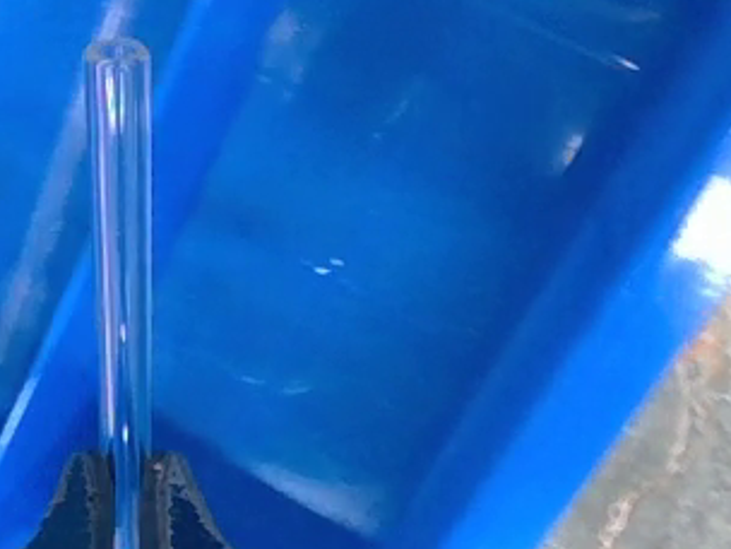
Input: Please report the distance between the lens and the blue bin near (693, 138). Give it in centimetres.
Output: Roughly 16.8 centimetres.
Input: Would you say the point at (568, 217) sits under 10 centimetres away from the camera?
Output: No
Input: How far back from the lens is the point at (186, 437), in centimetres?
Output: 25.4 centimetres, roughly.
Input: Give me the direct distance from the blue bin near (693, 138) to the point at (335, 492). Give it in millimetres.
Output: It's about 123 millimetres.
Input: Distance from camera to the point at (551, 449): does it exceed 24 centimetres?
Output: No
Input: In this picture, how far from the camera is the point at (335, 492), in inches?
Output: Roughly 9.9 inches from the viewpoint.
